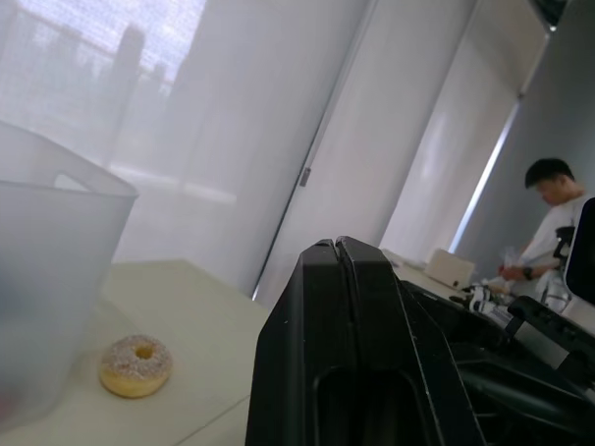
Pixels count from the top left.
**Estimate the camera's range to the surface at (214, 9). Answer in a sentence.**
The surface at (214, 9) lies at roughly 0.875 meters from the camera.

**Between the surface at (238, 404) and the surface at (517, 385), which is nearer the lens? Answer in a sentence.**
From the camera's viewpoint, the closer of the surface at (517, 385) and the surface at (238, 404) is the surface at (517, 385).

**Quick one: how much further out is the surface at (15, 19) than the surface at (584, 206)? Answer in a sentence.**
Along the optical axis, the surface at (15, 19) is offset behind the surface at (584, 206) by 0.462 meters.

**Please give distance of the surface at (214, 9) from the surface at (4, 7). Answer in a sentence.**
Going straight from the surface at (214, 9) to the surface at (4, 7) covers 0.413 meters.

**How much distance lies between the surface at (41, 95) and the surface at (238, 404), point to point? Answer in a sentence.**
The straight-line distance between the surface at (41, 95) and the surface at (238, 404) is 0.618 meters.

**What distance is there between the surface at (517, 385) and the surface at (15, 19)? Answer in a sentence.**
The direct distance between the surface at (517, 385) and the surface at (15, 19) works out to 0.814 meters.

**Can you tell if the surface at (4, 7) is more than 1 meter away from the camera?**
no

